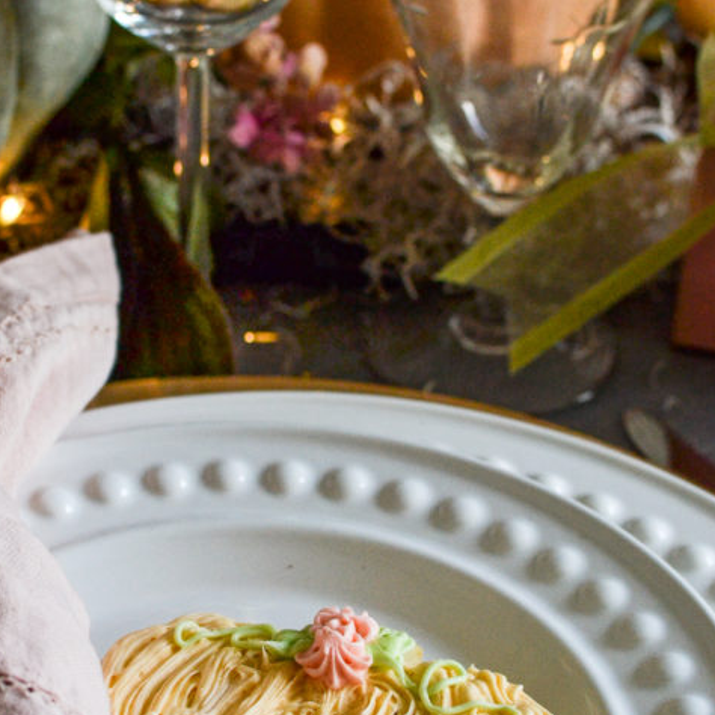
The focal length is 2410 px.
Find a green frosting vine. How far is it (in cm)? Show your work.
Position in the image: (377, 647)
Endpoints: (180, 620), (516, 709)
Apparent size = sqrt((516 - 180)^2 + (709 - 620)^2) = 348 px
Physical size: about 7.5 cm
Depth = focal length * physical size / apparent size = 2410 * 7.5 / 348 = 51.9 cm
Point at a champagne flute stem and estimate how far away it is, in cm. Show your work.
Position in the image: (192, 153)
Endpoints: (190, 55), (198, 266)
Apparent size = sqrt((198 - 190)^2 + (266 - 55)^2) = 211 px
Physical size: about 5.7 cm
Depth = focal length * physical size / apparent size = 2410 * 5.7 / 211 = 65.1 cm
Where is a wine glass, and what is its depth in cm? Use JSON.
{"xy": [512, 61], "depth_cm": 65.0}
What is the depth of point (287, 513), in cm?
56.4
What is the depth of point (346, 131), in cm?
71.9
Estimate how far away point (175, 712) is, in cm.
50.3
